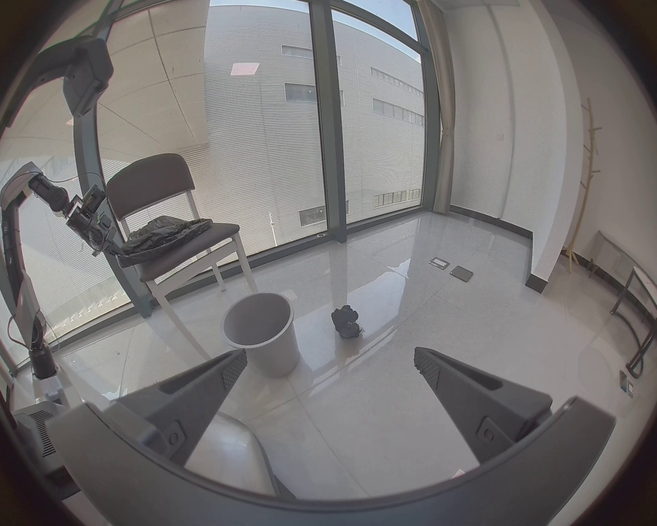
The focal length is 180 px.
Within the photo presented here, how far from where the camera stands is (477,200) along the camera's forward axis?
167.5 centimetres

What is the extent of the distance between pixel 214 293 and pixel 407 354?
3.484 feet

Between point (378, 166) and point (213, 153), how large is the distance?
134.7 centimetres

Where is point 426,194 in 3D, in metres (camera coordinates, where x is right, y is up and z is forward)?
(1.245, 0.866, 1.975)

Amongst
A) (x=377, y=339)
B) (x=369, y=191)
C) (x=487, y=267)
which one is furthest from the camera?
(x=369, y=191)

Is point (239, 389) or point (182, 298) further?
point (182, 298)

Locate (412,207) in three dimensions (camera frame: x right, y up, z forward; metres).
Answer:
(1.031, 0.668, 1.965)

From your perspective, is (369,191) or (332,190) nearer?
(332,190)

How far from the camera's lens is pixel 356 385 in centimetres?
51.3

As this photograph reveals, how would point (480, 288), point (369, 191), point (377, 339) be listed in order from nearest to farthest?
point (377, 339)
point (480, 288)
point (369, 191)

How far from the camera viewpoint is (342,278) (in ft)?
3.284

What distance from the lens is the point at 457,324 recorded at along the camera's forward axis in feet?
2.112

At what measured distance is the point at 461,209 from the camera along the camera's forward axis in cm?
188.2

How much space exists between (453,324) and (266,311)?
783 mm

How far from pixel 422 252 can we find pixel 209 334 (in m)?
1.392

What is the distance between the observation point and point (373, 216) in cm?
171.7

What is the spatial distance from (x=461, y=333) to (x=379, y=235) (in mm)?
1006

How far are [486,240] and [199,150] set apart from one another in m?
2.311

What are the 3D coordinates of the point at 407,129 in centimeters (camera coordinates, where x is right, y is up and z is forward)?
(83.5, 139.5, 148.6)

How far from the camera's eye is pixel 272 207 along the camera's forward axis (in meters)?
1.156

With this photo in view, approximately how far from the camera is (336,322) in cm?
60.8

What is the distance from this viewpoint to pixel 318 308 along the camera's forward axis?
820 mm

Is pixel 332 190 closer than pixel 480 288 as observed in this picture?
No
